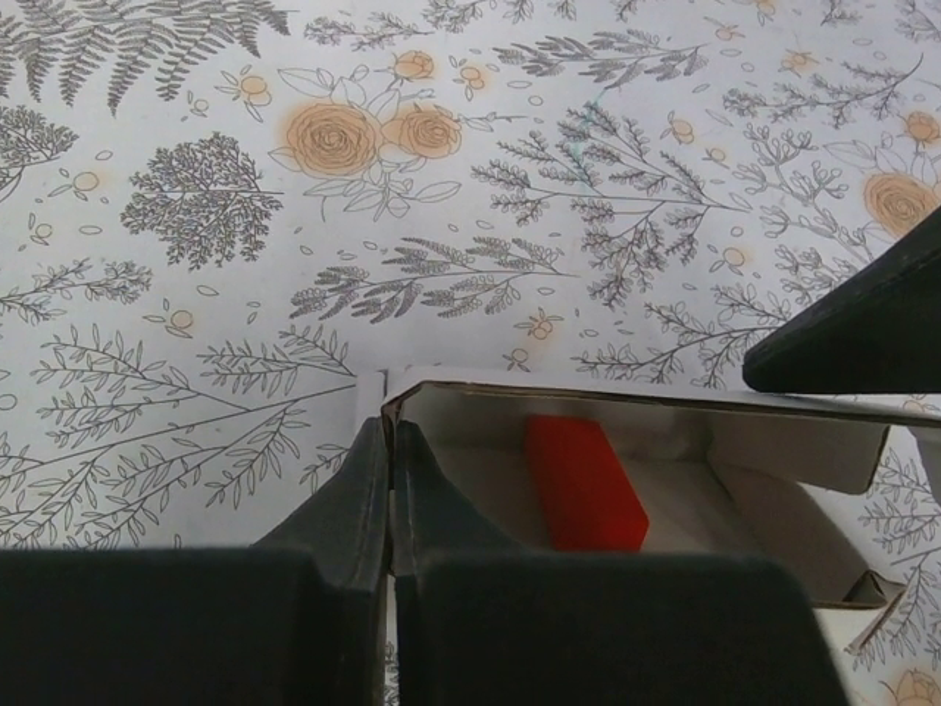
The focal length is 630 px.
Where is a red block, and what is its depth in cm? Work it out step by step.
Pixel: (591, 503)
Endpoints: (539, 497), (623, 471)
Size in the image = sqrt((623 - 539)^2 + (497 - 471)^2) = 88 px
Actual size ≈ 2.5 cm
Distance from the camera = focal length * actual size / size in the image = 630 * 2.5 / 88 = 17.9 cm
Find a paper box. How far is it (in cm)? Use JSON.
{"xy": [721, 452], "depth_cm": 20.0}
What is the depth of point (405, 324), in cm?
23.6
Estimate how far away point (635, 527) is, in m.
0.170
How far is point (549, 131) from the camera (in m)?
0.281
